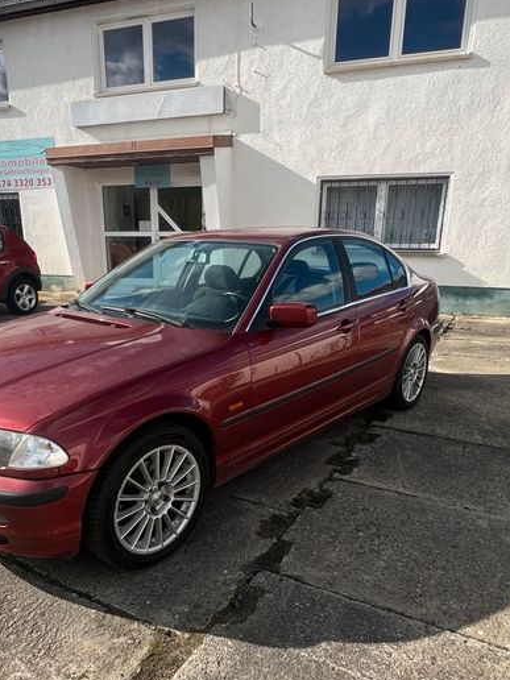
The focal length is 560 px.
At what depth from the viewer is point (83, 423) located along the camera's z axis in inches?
92.3

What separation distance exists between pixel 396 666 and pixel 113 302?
266cm

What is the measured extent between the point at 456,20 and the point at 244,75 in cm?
338

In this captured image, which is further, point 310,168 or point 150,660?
point 310,168

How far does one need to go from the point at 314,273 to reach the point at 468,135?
21.8 feet

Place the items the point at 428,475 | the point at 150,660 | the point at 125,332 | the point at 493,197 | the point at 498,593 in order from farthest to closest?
the point at 493,197 → the point at 428,475 → the point at 125,332 → the point at 498,593 → the point at 150,660

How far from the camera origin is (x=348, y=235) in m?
4.45

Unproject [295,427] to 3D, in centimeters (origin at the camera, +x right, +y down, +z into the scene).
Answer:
(25, 57, 351)

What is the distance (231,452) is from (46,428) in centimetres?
111

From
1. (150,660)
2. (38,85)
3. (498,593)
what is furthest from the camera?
(38,85)

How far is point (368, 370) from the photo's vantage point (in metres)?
4.23

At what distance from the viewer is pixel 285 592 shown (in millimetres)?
2558

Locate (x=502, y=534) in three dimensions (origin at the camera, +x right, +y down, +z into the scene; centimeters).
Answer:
(137, 109, 312)

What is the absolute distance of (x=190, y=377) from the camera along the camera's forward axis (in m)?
2.78

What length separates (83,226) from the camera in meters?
11.7

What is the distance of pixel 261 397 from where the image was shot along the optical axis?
3.18 meters

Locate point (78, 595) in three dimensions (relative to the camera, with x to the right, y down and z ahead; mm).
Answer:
(-832, 1204, 2482)

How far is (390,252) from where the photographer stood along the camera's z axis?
502 centimetres

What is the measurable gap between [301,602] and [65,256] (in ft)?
35.6

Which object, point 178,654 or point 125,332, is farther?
point 125,332

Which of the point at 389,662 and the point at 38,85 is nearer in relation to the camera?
the point at 389,662

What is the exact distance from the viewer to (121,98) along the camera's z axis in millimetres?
10829

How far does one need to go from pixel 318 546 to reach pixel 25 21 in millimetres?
12257
